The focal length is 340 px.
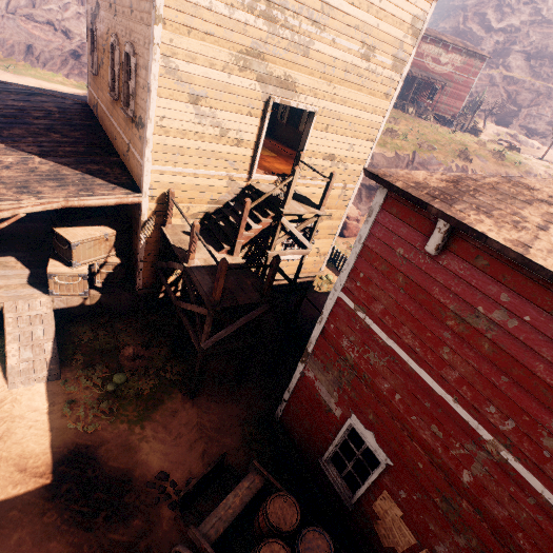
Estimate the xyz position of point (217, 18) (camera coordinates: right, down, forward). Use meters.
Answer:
(-1.35, -5.83, 7.75)

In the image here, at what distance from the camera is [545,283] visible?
3.65 m

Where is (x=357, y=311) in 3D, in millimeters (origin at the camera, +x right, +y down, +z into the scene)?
(1386, 608, 5811)

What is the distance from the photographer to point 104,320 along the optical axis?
414 inches

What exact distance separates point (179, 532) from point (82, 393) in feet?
13.5

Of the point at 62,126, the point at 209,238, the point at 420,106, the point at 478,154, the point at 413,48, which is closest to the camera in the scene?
the point at 209,238

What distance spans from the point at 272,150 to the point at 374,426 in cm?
1220

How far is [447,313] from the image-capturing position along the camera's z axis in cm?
455

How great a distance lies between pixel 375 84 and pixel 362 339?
9071 millimetres

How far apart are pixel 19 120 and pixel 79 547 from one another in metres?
13.6

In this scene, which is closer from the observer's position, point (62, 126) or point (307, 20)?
point (307, 20)

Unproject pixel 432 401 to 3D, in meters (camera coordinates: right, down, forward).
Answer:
(2.22, 1.80, 4.81)

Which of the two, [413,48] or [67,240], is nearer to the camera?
[67,240]

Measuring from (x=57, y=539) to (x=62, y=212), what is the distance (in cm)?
965

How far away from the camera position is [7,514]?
6.07 metres

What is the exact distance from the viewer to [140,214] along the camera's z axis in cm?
950

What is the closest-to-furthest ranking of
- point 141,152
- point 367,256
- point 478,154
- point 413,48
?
point 367,256, point 141,152, point 413,48, point 478,154

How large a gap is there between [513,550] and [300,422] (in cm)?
409

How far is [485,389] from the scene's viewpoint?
4.22 m

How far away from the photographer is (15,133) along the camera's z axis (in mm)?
11094

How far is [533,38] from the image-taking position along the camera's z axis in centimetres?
5637

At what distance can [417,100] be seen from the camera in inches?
1533

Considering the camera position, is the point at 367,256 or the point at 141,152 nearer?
the point at 367,256
